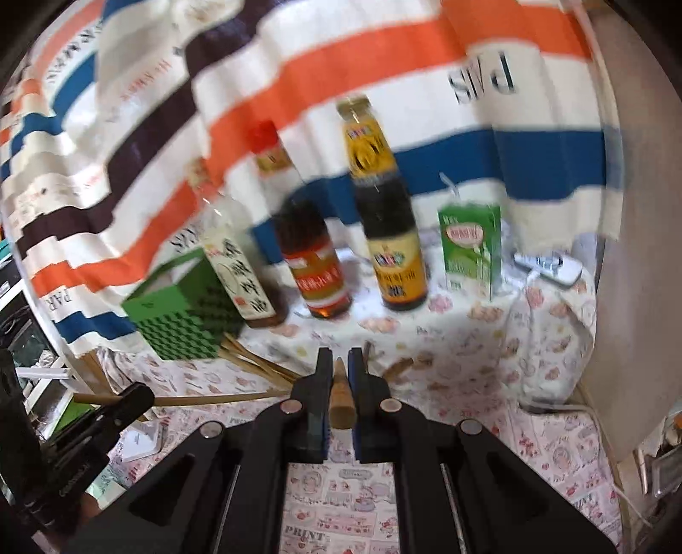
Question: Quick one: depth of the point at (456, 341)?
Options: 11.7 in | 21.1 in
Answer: 11.7 in

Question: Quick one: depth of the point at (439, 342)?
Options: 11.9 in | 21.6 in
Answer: 11.9 in

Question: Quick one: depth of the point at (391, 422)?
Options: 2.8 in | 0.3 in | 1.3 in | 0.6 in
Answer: 2.8 in

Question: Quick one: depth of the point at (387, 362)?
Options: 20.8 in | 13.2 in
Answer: 13.2 in

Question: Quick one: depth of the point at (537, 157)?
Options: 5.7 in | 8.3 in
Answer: 5.7 in

